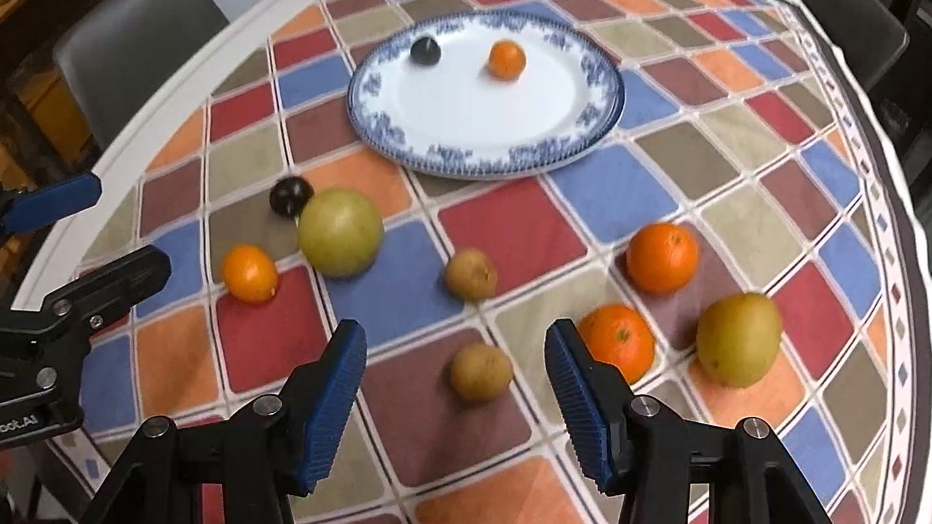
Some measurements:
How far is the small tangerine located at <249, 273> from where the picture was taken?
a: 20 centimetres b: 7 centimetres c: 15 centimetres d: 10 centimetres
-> a
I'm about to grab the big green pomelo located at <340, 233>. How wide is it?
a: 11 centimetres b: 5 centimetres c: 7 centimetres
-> b
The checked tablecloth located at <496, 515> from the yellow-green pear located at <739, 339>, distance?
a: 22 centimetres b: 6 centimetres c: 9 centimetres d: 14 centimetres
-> d
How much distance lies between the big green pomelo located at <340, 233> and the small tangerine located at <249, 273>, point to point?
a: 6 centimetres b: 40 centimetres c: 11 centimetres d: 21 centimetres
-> a
